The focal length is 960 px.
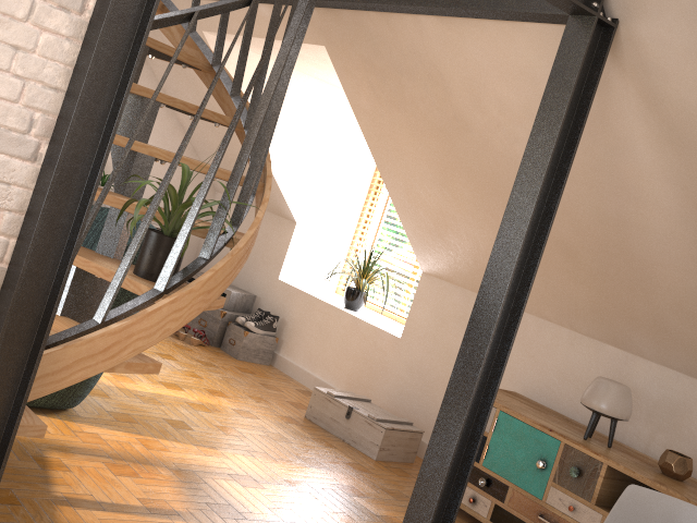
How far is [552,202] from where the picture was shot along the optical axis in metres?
3.87

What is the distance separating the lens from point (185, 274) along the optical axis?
3.32 m

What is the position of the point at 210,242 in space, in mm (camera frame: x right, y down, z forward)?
(-491, -67, 3421)

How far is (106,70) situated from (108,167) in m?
5.39

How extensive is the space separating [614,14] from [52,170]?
7.69ft

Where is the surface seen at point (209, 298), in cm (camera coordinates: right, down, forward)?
(-49, 13, 339)

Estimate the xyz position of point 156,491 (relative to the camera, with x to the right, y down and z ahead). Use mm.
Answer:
(-789, 939, 4007)

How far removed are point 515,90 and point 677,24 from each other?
104cm

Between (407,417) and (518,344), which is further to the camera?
(407,417)

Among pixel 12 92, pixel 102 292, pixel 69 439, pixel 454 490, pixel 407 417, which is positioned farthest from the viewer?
pixel 407 417

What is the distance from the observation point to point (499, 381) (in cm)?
389

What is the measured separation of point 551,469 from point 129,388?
228 centimetres

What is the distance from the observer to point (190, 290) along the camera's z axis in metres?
3.25

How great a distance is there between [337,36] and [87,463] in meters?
2.71

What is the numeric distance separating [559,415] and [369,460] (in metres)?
1.10

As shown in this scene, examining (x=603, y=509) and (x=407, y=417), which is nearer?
(x=603, y=509)

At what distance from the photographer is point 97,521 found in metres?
3.52

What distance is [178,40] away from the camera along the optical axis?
4712 millimetres

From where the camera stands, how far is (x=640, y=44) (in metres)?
3.81

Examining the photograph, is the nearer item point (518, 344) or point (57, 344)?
point (57, 344)

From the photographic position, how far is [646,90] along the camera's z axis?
156 inches

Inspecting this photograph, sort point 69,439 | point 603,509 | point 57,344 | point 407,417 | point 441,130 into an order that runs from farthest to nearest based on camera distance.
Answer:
point 407,417 → point 441,130 → point 603,509 → point 69,439 → point 57,344

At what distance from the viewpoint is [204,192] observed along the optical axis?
3.26 m
